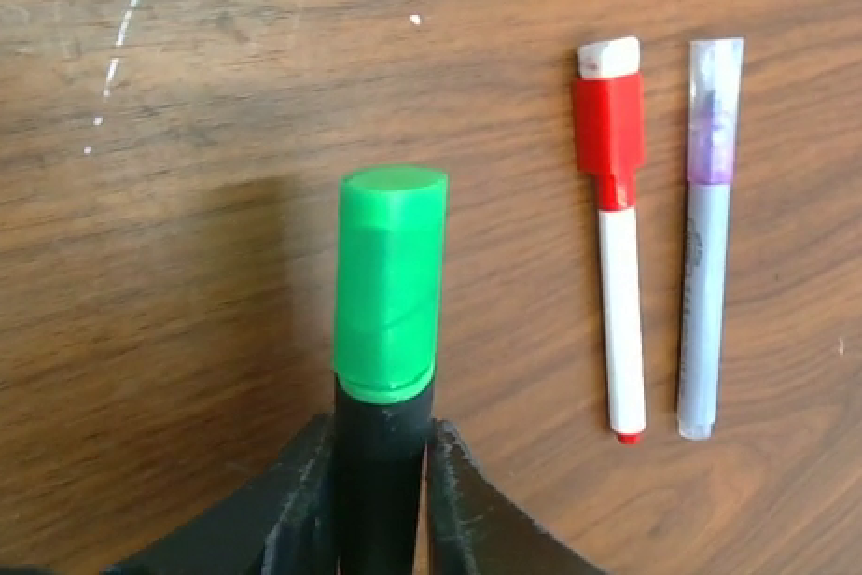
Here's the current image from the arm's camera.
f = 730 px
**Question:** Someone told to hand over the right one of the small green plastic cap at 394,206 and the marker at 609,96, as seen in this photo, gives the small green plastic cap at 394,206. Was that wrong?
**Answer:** Yes.

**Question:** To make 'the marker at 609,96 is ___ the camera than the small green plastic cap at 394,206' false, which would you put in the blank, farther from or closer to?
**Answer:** Closer to.

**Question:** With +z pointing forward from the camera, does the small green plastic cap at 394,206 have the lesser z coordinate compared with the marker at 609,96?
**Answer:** Yes.

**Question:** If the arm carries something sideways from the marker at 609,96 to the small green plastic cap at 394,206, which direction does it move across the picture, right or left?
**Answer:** Left.

